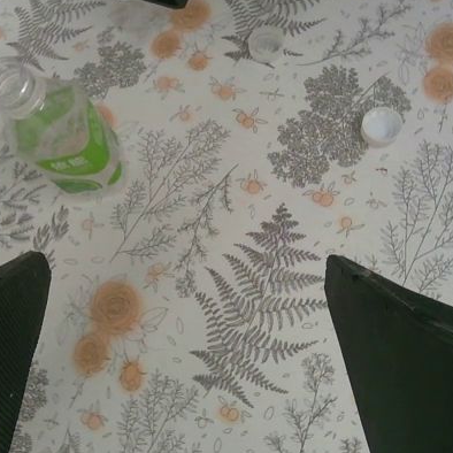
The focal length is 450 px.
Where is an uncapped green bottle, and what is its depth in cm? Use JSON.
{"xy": [53, 131], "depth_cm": 29.9}
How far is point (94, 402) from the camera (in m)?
0.36
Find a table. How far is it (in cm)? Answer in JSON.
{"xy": [220, 391], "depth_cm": 34.3}
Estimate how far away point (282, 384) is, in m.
0.34
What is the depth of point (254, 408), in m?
0.34
